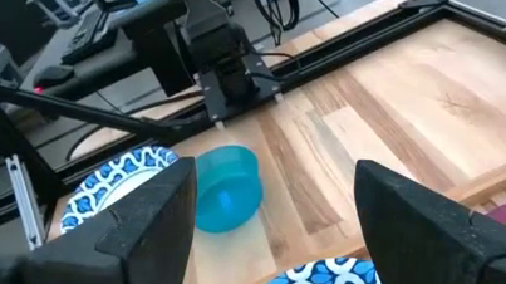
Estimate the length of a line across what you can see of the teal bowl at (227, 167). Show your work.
True size ~ 10.9 cm
Opposite edges: (229, 146), (229, 229)
Size in pixels = 229 - 146 = 83 px
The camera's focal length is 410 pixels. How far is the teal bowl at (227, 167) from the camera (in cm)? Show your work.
Depth = focal length * true size / size in pixels = 410 * 10.9 / 83 = 53.8 cm
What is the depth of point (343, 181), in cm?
48.4
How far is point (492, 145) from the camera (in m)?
0.440
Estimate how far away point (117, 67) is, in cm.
100.7
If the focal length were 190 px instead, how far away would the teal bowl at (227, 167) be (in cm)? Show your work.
Depth = focal length * true size / size in pixels = 190 * 10.9 / 83 = 25.0 cm
